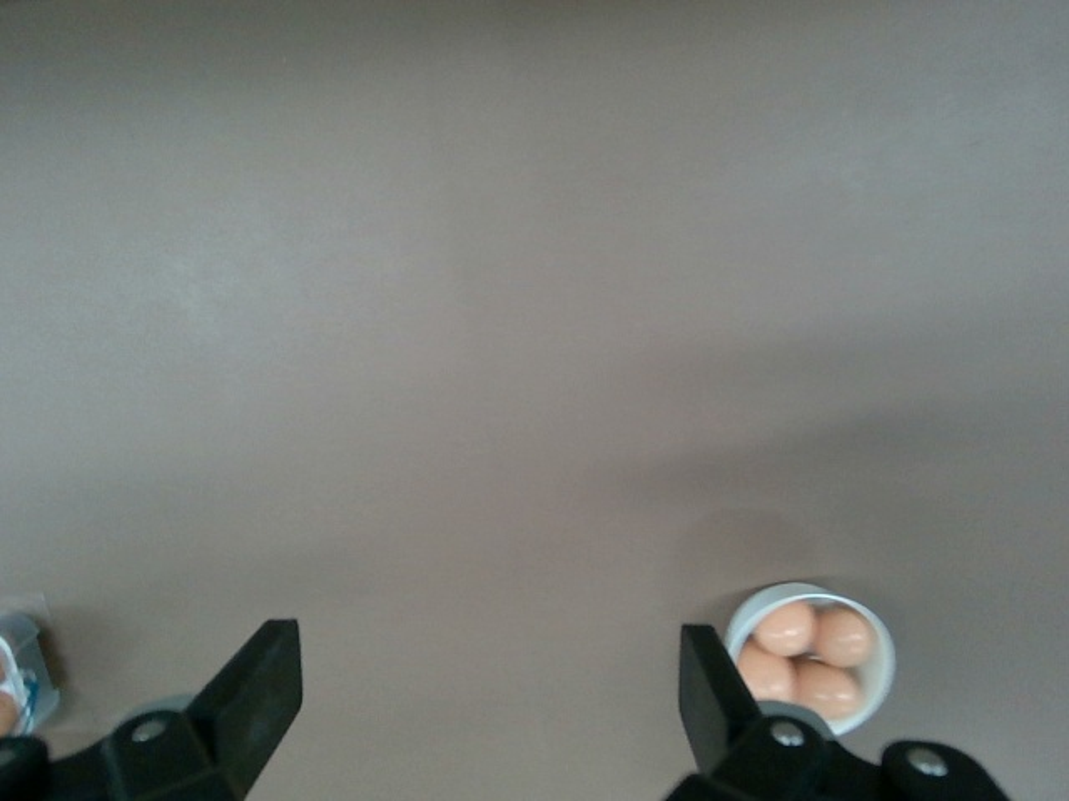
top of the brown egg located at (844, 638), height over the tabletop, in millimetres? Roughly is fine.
Its top is 51 mm up.
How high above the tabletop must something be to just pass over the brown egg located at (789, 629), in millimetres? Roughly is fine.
Its top is 53 mm up.
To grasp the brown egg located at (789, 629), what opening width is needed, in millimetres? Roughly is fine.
About 41 mm.
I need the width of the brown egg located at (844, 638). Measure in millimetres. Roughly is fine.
I'd estimate 40 mm.
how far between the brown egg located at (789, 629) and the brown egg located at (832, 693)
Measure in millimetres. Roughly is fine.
Close to 59 mm.
